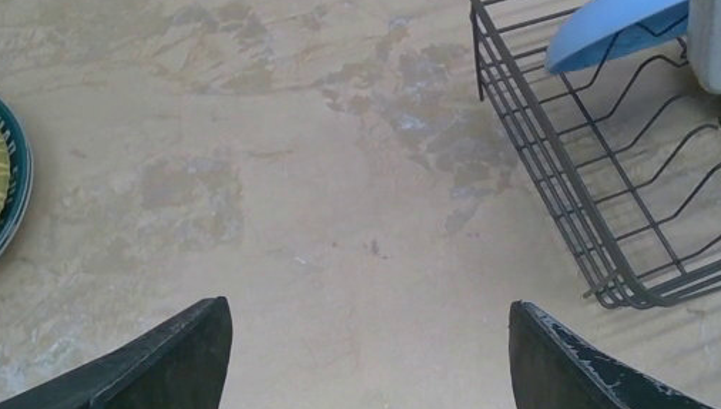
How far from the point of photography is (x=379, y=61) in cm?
51.1

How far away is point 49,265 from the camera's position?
443 mm

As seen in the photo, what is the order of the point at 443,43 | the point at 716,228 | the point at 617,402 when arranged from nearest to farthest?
the point at 617,402
the point at 716,228
the point at 443,43

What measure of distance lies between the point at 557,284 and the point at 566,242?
31 mm

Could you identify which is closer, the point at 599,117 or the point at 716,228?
the point at 716,228

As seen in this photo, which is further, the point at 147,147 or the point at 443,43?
the point at 443,43

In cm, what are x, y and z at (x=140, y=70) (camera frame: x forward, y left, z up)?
(51.4, 17.9, 10.9)

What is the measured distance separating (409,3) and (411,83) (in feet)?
0.277

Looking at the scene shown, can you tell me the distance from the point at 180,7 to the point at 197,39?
0.130ft

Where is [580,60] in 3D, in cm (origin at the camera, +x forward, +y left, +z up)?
(36.1, -13.2, 8.6)

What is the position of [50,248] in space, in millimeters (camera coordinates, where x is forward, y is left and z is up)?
(449, 220, -31)

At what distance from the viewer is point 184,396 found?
0.117 m

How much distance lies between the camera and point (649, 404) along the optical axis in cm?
8.1

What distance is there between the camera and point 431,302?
42.3 cm

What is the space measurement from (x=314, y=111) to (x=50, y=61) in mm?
224

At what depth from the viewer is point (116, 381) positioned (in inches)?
3.74

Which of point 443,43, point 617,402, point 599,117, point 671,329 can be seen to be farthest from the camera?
point 443,43

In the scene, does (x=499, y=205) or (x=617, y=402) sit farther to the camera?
(x=499, y=205)

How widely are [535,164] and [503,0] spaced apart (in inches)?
6.08

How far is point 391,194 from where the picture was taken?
0.459 metres

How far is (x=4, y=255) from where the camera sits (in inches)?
17.64

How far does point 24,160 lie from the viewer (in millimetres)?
446

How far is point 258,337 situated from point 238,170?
12.9 centimetres
